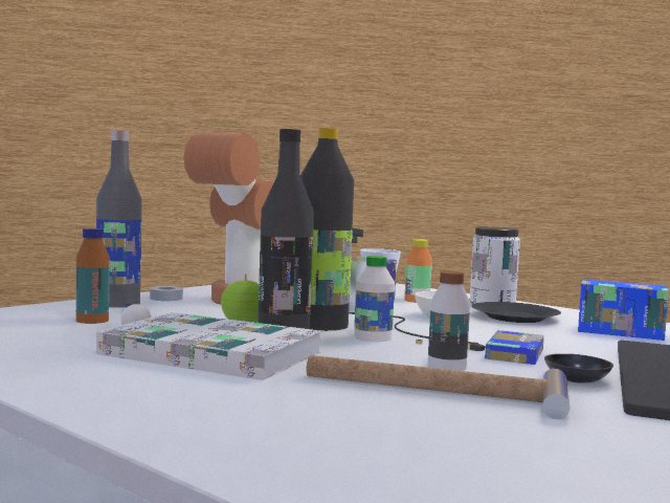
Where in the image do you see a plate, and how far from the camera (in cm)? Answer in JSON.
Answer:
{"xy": [515, 310], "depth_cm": 138.8}

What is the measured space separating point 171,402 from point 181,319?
0.981 feet

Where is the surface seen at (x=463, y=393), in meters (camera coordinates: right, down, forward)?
(0.143, 0.158, 0.840)

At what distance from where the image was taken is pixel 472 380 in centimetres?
83.0

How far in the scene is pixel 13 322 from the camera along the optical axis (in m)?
1.135

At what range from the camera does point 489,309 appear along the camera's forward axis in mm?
1374

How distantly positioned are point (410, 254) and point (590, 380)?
0.611 m

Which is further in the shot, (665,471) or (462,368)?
(462,368)

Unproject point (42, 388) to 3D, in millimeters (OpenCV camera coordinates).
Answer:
(-312, 146, 803)

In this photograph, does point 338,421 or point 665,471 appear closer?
point 665,471

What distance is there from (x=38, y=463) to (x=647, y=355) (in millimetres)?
1805

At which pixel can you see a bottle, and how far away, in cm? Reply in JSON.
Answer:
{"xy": [449, 324], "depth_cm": 93.6}

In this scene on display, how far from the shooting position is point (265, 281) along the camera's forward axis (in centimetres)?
106.8

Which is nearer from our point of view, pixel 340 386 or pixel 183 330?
pixel 340 386

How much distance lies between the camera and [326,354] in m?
1.006

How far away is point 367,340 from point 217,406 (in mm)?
375

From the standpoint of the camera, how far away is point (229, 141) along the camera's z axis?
1.258 m

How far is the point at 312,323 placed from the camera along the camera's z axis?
1162 mm

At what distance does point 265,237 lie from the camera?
3.492 feet
